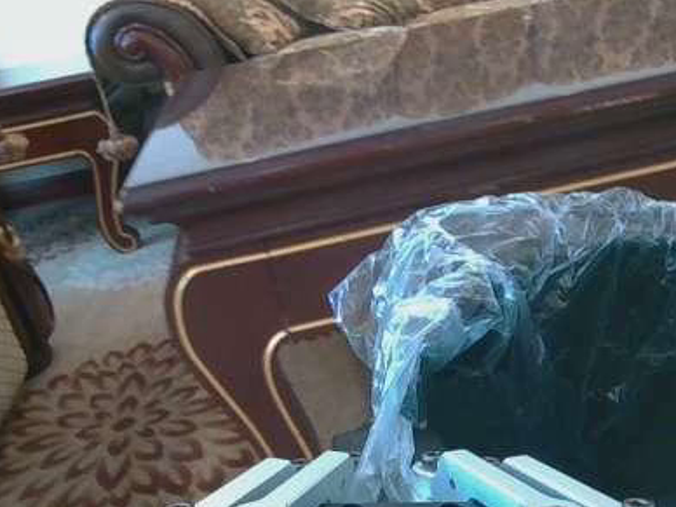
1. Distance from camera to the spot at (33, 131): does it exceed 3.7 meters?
Nope.
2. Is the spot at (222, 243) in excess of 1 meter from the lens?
Nope.
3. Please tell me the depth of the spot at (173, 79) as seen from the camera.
1.70 meters.
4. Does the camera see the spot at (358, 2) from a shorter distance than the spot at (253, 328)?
Nope.
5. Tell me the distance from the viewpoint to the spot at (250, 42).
1.76 meters.
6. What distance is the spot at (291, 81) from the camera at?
1.04 meters.
